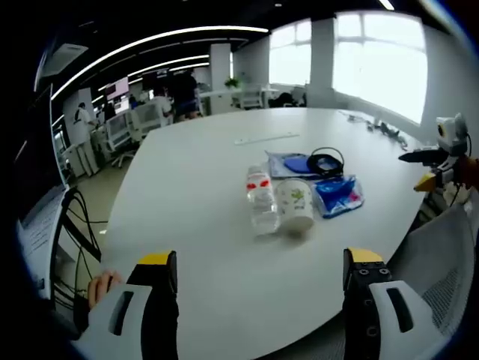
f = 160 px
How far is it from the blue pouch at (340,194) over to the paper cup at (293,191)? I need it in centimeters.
I'd say 14.0 cm.
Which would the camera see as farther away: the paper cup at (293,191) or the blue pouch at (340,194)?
The blue pouch, by depth.
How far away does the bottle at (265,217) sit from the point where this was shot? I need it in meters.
About 0.267 m.
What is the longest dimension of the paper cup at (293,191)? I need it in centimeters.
9.9 cm or so.
